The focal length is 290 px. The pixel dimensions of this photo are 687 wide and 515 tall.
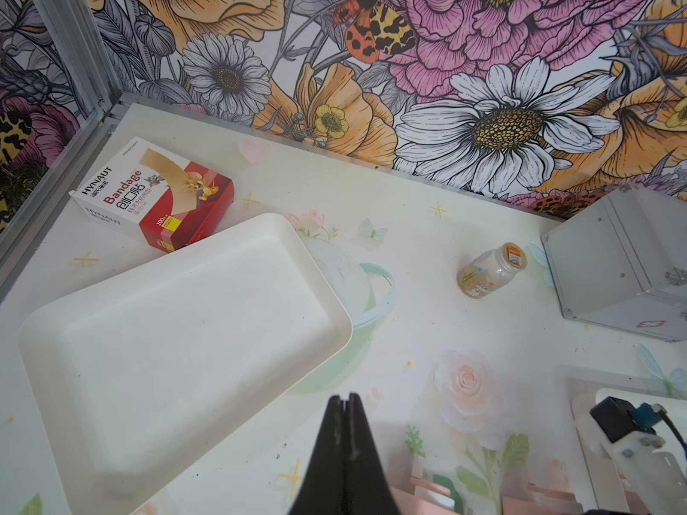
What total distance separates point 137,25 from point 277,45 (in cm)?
19.4

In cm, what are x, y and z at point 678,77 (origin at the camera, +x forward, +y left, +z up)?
(38.3, -45.8, 23.0)

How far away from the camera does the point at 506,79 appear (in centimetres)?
40.8

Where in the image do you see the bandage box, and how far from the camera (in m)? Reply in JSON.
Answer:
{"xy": [153, 196], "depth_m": 0.341}

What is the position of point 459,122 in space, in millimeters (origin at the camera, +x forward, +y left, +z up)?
(473, -192, 211)

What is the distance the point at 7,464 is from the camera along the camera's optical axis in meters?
0.250

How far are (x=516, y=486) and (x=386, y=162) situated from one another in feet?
1.623

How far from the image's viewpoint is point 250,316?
0.352 m

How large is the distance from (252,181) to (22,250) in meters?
0.279

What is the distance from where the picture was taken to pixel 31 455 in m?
0.256

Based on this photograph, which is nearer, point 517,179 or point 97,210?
point 97,210

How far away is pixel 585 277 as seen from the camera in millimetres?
470

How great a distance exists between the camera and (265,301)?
36.5cm

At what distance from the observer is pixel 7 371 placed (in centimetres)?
27.5

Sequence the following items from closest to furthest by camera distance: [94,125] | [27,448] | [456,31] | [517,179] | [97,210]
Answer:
[27,448] → [97,210] → [456,31] → [94,125] → [517,179]

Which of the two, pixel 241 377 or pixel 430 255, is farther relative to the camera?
pixel 430 255

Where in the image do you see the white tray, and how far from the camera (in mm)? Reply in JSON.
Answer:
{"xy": [46, 321], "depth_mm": 277}

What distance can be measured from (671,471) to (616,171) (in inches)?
19.05

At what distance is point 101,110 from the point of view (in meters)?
0.465
